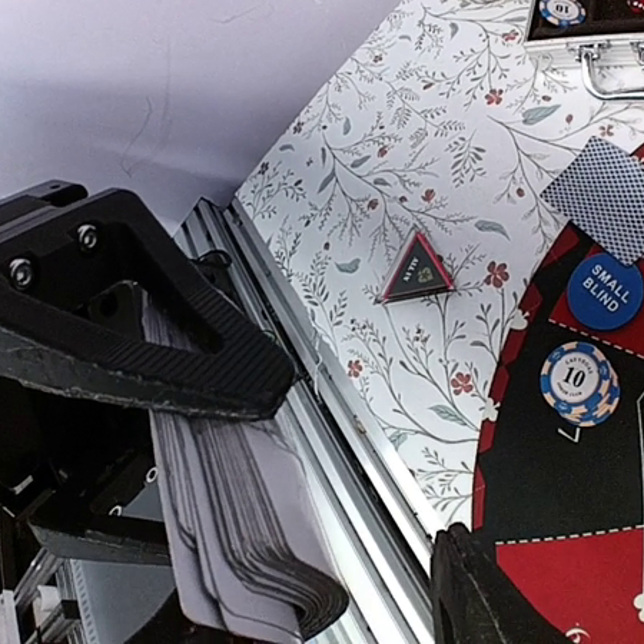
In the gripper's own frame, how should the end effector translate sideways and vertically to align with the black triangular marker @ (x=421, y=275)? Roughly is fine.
Go 6 centimeters to the right and 5 centimeters down.

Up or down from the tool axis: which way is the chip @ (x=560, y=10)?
In the gripper's frame, the vertical direction toward the chip @ (x=560, y=10) is up.

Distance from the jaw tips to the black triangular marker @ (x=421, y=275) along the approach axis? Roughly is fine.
26 centimeters.

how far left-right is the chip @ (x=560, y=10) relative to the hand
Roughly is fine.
19 centimeters to the right.

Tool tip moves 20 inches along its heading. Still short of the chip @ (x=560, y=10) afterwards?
nope

